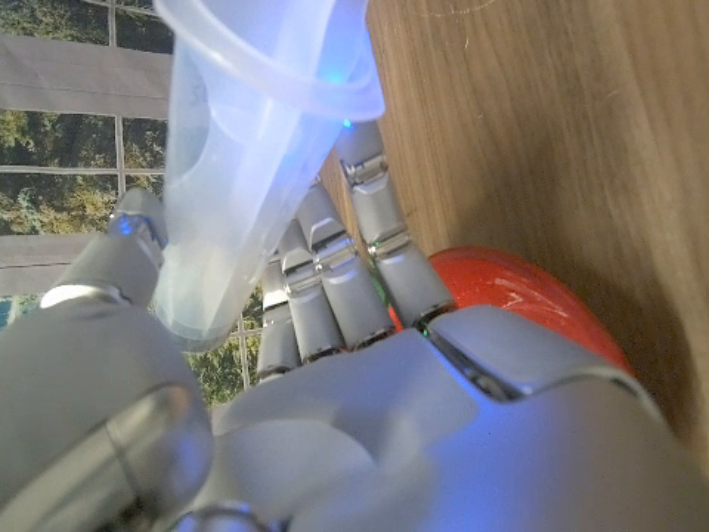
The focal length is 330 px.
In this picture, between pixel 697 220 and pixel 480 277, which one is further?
pixel 480 277

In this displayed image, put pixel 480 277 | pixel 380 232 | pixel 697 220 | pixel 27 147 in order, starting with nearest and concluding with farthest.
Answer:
pixel 380 232
pixel 697 220
pixel 480 277
pixel 27 147

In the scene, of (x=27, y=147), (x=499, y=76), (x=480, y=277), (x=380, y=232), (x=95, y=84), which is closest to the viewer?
(x=380, y=232)

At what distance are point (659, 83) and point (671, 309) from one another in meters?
0.09

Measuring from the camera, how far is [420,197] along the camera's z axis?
30.4 centimetres

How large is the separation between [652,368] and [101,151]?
805mm

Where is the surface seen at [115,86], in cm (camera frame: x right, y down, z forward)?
(-49.9, -34.5, 64.1)

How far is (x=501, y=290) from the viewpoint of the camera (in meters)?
0.22

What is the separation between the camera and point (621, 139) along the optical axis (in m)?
0.18

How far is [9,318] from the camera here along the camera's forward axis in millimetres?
470

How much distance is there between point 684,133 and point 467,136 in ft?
0.39

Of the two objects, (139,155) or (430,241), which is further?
(139,155)

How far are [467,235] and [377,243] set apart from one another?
165 millimetres

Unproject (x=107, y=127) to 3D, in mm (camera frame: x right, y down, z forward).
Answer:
(-499, -256, 614)

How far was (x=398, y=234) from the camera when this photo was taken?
113 millimetres

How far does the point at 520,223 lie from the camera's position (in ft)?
0.73

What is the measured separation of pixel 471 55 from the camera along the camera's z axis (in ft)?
0.83

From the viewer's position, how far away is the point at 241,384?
62.1cm

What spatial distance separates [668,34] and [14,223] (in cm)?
79.9

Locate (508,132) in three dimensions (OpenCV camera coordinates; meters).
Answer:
(0.097, -0.079, 0.228)

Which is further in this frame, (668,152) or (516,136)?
(516,136)

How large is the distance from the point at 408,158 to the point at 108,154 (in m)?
0.62

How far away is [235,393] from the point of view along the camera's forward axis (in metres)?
0.61
